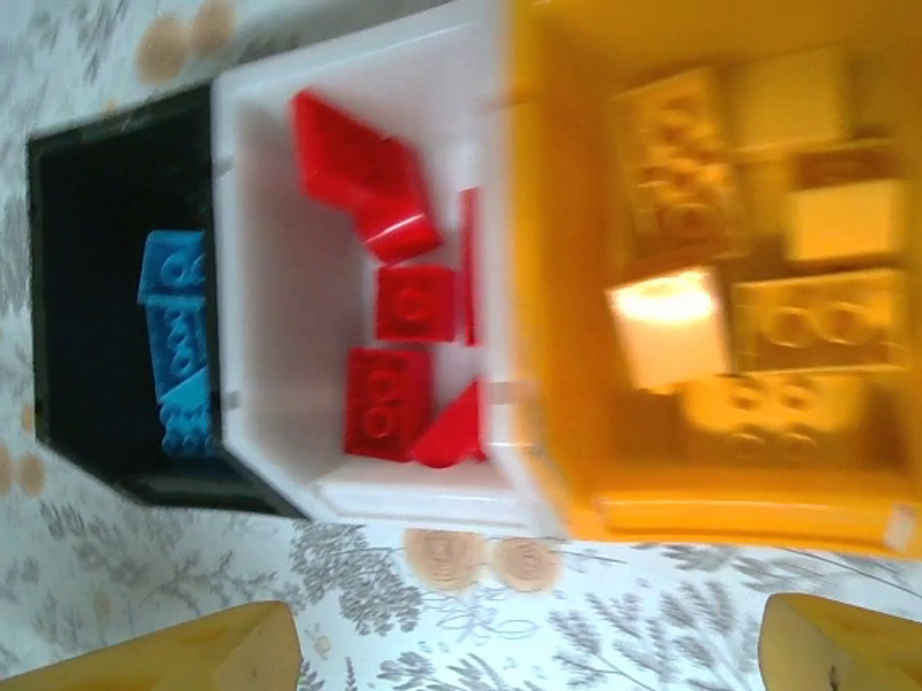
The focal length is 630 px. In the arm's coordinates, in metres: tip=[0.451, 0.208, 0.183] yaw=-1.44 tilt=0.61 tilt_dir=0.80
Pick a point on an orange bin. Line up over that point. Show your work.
Orange bin: at (565, 291)
Where the gripper would land: (677, 504)
Gap right in the picture ~ -0.032 m
Gap up in the picture ~ 0.071 m
Picture right, in the arm's axes = (cos(yaw), sin(yaw)) = (cos(-1.44), sin(-1.44)) = (0.130, -0.991)
Picture up, in the arm's axes = (-sin(yaw), cos(yaw)) = (0.991, 0.130)
Move = gap right * picture right + gap up * picture up = -0.032 * (0.130, -0.991) + 0.071 * (0.991, 0.130) = (0.066, 0.041) m
Target = tip + move = (0.451, 0.208) + (0.066, 0.041) = (0.517, 0.249) m
Distance to move = sqrt(0.066**2 + 0.041**2) = 0.078 m
Lined up before the move (within 0.02 m)? 0.078 >= 0.02, so no
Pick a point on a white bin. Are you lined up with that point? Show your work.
White bin: at (309, 242)
Where the gripper would land: (677, 504)
Gap right in the picture ~ -0.153 m
Gap up in the picture ~ 0.105 m
Picture right, in the arm's axes = (cos(yaw), sin(yaw)) = (cos(-1.44), sin(-1.44)) = (0.130, -0.991)
Picture up, in the arm's axes = (-sin(yaw), cos(yaw)) = (0.991, 0.130)
Move = gap right * picture right + gap up * picture up = -0.153 * (0.130, -0.991) + 0.105 * (0.991, 0.130) = (0.084, 0.165) m
Target = tip + move = (0.451, 0.208) + (0.084, 0.165) = (0.535, 0.373) m
Distance to move = sqrt(0.084**2 + 0.165**2) = 0.185 m
Lined up (within 0.02 m)? 0.185 >= 0.02, so no
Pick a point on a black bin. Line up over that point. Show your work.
Black bin: at (89, 242)
Where the gripper would land: (677, 504)
Gap right in the picture ~ -0.272 m
Gap up in the picture ~ 0.115 m
Picture right, in the arm's axes = (cos(yaw), sin(yaw)) = (cos(-1.44), sin(-1.44)) = (0.130, -0.991)
Picture up, in the arm's axes = (-sin(yaw), cos(yaw)) = (0.991, 0.130)
Move = gap right * picture right + gap up * picture up = -0.272 * (0.130, -0.991) + 0.115 * (0.991, 0.130) = (0.079, 0.285) m
Target = tip + move = (0.451, 0.208) + (0.079, 0.285) = (0.530, 0.493) m
Distance to move = sqrt(0.079**2 + 0.285**2) = 0.296 m
Lined up before the move (within 0.02 m)? 0.296 >= 0.02, so no
